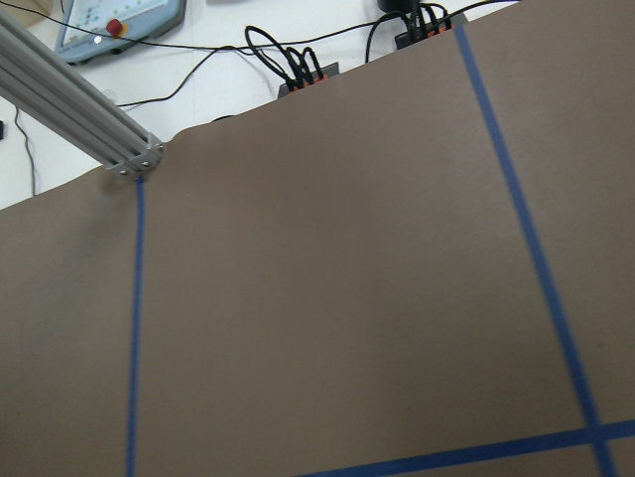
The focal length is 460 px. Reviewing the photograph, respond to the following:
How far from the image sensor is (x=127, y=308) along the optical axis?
0.504 meters

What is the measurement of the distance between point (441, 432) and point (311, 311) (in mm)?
149

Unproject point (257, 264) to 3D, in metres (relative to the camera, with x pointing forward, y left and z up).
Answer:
(0.465, 0.061, -0.028)

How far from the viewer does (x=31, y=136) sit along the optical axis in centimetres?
87.9

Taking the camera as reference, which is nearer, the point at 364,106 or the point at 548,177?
the point at 548,177

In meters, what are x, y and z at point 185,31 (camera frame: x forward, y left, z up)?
(0.822, 0.239, 0.369)

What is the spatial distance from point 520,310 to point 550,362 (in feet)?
0.141

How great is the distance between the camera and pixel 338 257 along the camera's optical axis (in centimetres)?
43.6

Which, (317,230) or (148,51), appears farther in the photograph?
(148,51)

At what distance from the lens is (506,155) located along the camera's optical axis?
0.414 metres

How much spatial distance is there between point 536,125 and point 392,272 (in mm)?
186

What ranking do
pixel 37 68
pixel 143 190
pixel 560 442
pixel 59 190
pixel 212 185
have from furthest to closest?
1. pixel 59 190
2. pixel 143 190
3. pixel 212 185
4. pixel 37 68
5. pixel 560 442

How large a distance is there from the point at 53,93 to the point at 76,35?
56.2 centimetres

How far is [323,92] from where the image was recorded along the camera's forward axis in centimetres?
51.6

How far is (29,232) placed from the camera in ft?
2.001

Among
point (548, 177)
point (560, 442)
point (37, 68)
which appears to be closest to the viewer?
point (560, 442)

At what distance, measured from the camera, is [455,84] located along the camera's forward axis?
1.504 feet

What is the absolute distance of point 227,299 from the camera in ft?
1.518

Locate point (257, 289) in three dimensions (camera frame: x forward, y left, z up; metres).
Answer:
(0.455, 0.060, -0.052)

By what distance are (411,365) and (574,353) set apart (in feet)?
0.400

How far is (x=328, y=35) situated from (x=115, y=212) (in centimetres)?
40.3

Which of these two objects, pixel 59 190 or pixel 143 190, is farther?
pixel 59 190

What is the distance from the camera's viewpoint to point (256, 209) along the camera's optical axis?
1.610 ft
